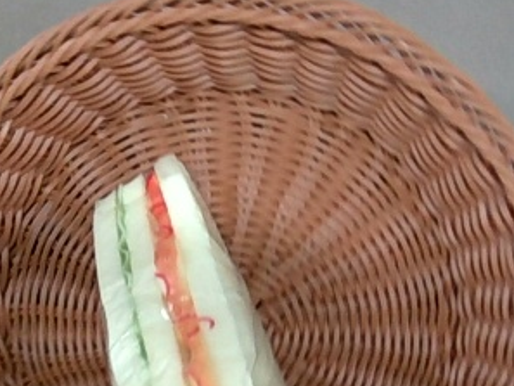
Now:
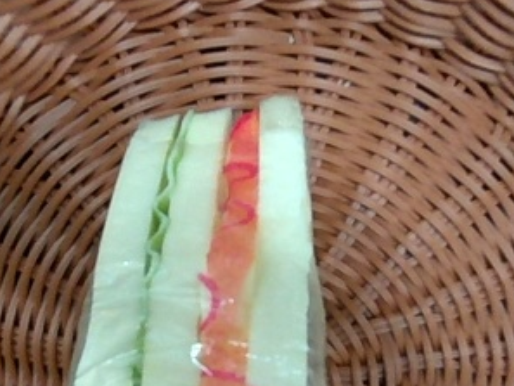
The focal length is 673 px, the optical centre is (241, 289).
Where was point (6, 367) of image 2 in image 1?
[69, 381]
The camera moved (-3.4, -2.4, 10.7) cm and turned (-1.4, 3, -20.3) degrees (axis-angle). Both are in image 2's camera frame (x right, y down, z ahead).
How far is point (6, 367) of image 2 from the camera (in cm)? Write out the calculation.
Same point in image 1: (69, 381)
Lens distortion: small
Without the rotation = (69, 381) rotated by (1.4, -3, 20.3) degrees = (13, 294)
Parallax in y = 294 − 367 = -73 px
Pixels from centre = 294 − 289 = 5 px
Depth = (focal length × move down − pixels from centre × move ahead) ÷ parallax = (673 × (-2.4) − 5 × 10.7) ÷ (-73) = (-1615.2 − 53.5) ÷ (-73) = -1668.7 ÷ (-73) = 22.9 cm
